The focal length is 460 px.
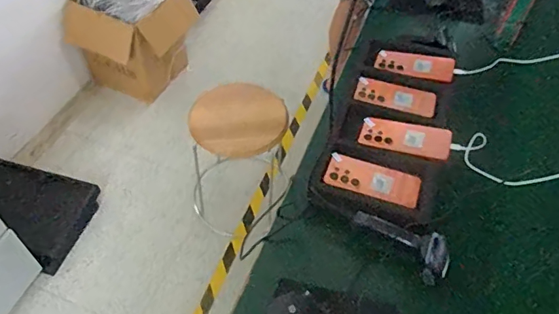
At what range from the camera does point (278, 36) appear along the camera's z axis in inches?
80.35

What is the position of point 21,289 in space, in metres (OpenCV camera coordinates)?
(-0.746, 0.384, 1.335)

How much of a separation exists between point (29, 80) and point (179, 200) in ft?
2.442

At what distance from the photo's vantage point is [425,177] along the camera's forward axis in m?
0.822

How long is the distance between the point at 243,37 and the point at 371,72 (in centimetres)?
117.6

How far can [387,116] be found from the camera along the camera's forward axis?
924 mm

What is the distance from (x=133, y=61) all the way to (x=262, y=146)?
0.752 metres

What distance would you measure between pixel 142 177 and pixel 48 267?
445mm

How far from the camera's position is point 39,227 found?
145.0 centimetres

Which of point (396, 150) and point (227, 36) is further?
point (227, 36)

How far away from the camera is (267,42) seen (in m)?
2.024

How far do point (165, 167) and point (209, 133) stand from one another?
20.69 inches

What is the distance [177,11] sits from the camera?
1709mm

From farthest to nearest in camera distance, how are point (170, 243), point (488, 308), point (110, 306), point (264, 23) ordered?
point (264, 23) > point (170, 243) > point (110, 306) > point (488, 308)

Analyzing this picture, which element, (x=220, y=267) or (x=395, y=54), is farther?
(x=220, y=267)

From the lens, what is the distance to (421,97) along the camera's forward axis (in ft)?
3.174

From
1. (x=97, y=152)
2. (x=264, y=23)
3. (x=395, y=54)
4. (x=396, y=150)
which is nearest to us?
(x=396, y=150)

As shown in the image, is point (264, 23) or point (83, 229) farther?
point (264, 23)

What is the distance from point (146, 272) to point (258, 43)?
109.4 centimetres

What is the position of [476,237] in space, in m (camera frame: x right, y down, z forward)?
(0.315, 0.129, 0.734)

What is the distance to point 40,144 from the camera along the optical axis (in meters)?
1.741

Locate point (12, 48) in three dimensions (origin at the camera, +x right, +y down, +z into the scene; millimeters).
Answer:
(-983, -402, 1698)

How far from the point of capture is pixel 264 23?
82.32 inches
